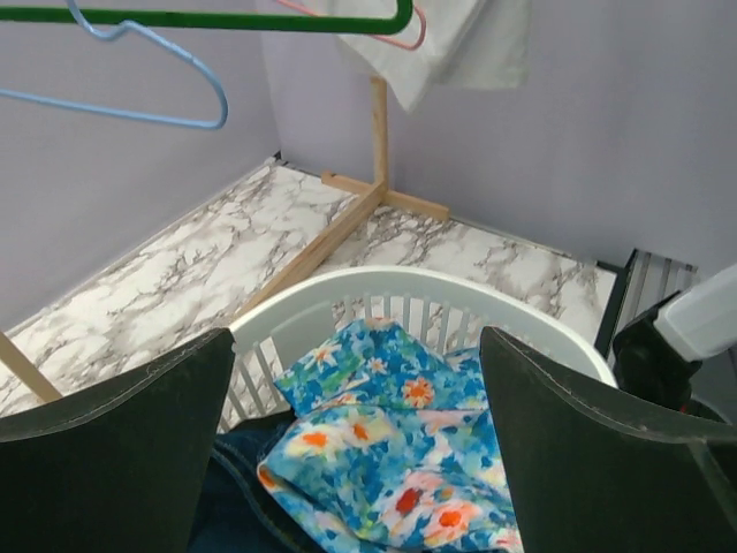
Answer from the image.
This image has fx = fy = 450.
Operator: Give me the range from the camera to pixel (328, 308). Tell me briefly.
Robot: Maybe 48.8 cm.
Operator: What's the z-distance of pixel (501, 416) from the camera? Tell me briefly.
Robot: Roughly 12.6 cm.
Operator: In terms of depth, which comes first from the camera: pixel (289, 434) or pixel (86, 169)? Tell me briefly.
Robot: pixel (289, 434)
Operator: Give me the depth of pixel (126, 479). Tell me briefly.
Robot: Somewhere near 8.7 cm.
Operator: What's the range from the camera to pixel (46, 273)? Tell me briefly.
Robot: Somewhere near 67.1 cm.
